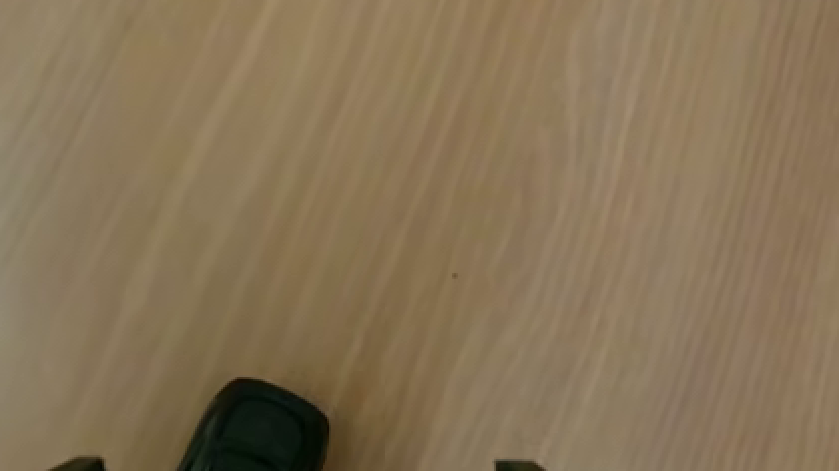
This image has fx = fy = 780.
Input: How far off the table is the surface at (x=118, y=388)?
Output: 0 inches.
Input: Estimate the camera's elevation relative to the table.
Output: 7 inches.
